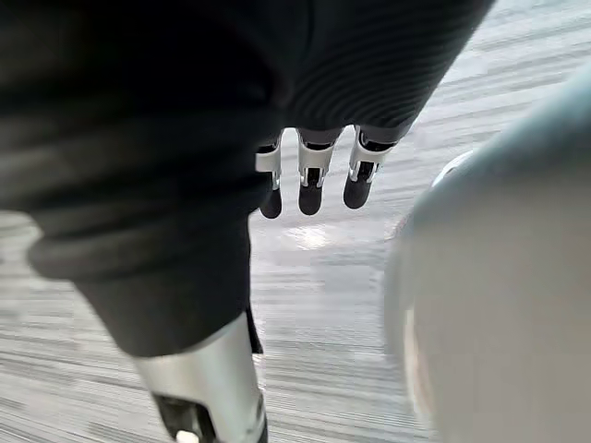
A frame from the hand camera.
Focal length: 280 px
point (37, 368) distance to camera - 851 mm
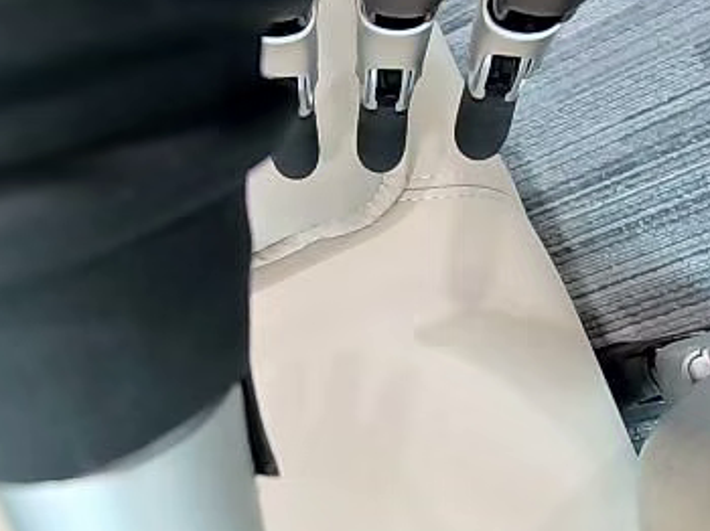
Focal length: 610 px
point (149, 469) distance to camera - 62 mm
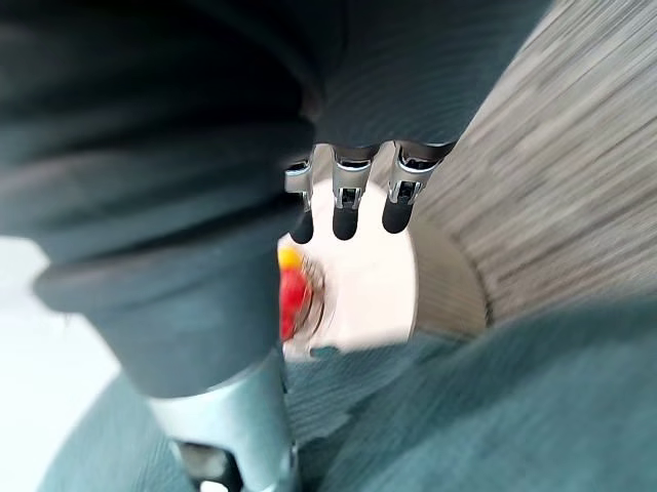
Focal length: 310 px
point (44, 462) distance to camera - 603 mm
